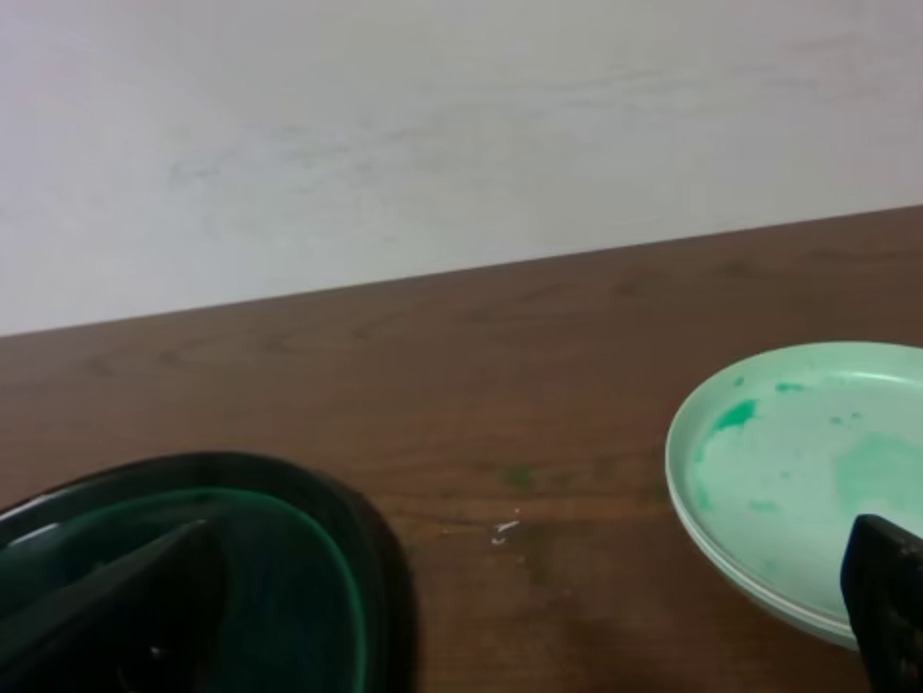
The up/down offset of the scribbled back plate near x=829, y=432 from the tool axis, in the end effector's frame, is 10.7 centimetres down.
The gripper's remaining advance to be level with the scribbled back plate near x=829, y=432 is 20.8 centimetres.
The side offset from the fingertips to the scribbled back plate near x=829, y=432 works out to 16.0 centimetres right.
